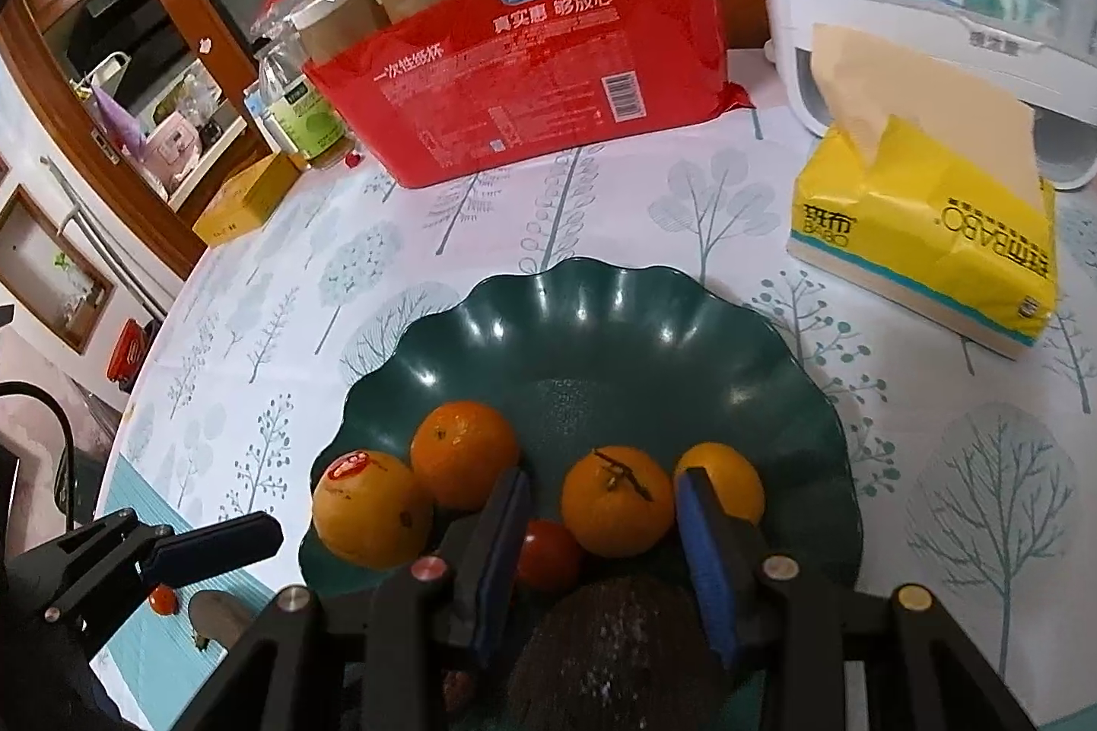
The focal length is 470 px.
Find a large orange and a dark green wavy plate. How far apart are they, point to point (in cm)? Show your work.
Large orange: pixel (615, 519), depth ≈ 14.5 cm
Dark green wavy plate: pixel (589, 354), depth ≈ 21.3 cm
Gap in the image plane ≈ 5.5 cm
Depth gap = 21.3 - 14.5 = 6.8 cm
Distance = sqrt(gap in the image plane^2 + depth gap^2) = sqrt(5.5^2 + 6.8^2) = 8.7 cm
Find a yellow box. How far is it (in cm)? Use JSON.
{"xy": [247, 200], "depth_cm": 42.1}
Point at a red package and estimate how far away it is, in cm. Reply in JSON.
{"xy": [593, 46], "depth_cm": 23.8}
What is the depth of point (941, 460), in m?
0.152
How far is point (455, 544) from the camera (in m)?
0.090
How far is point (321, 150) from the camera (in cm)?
43.8
